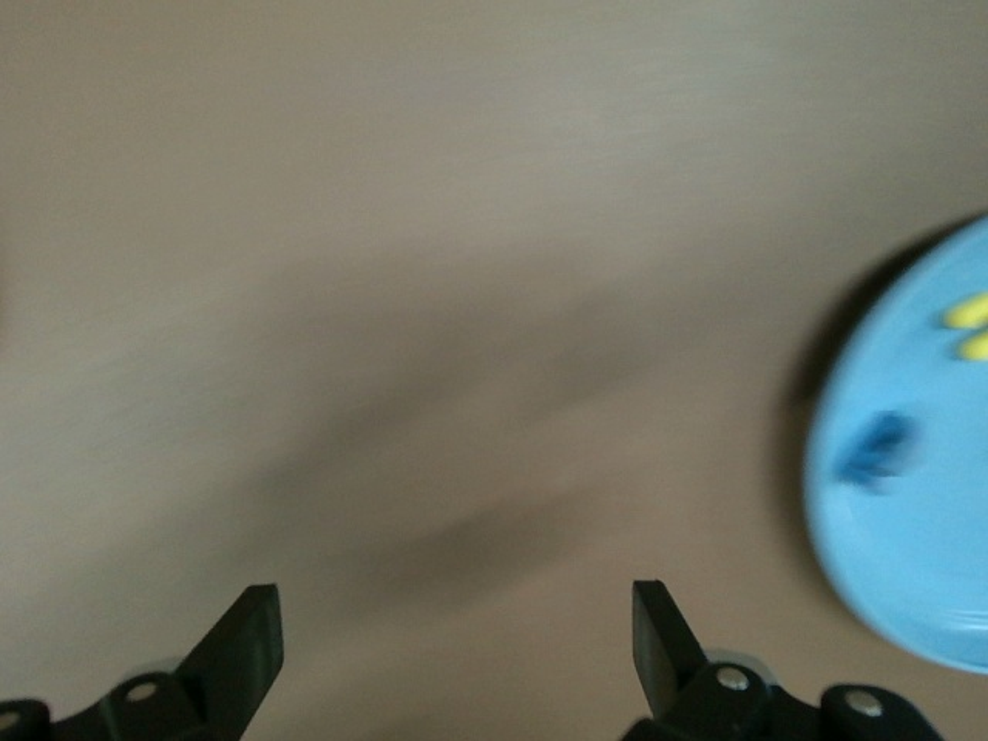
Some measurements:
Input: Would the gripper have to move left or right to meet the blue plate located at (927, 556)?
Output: Right for the blue plate located at (927, 556).
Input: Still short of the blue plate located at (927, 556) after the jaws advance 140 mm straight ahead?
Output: No
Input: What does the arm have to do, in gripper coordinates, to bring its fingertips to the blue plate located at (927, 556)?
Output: You'd move 197 mm right, 30 mm down and 87 mm forward.
